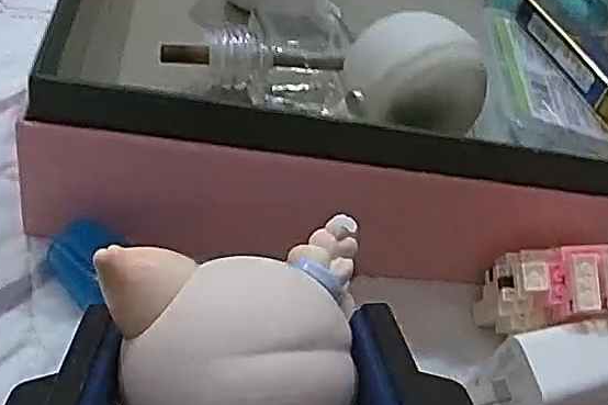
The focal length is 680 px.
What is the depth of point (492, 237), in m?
0.195
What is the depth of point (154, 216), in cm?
18.8
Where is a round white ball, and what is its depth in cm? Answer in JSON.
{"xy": [418, 86], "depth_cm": 18.7}
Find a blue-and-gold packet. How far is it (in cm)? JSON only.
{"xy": [583, 64], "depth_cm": 24.1}
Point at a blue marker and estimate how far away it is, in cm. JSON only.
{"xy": [72, 267], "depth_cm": 17.8}
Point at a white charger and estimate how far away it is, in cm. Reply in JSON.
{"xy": [566, 377], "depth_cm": 15.2}
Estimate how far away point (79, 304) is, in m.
0.179
